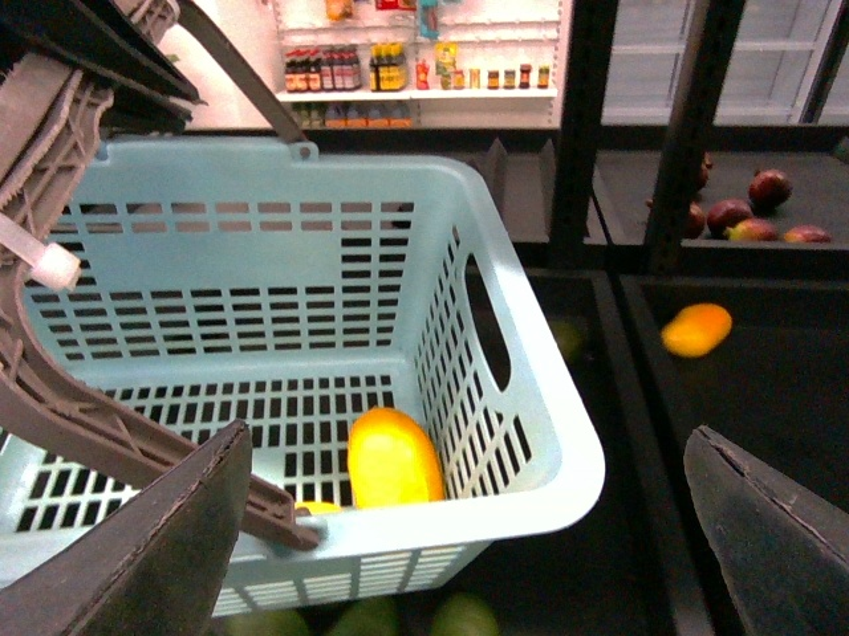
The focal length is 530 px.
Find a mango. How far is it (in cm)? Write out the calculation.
Position in the image: (394, 456)
Endpoints: (348, 461), (435, 451)
Size in the image = sqrt((435 - 348)**2 + (461 - 451)**2) = 88 px
Physical size ~ 6.2 cm
Depth = focal length * physical size / size in the image = 530 * 6.2 / 88 = 37.3 cm
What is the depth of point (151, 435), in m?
0.152
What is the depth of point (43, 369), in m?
0.135
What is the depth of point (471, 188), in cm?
36.8
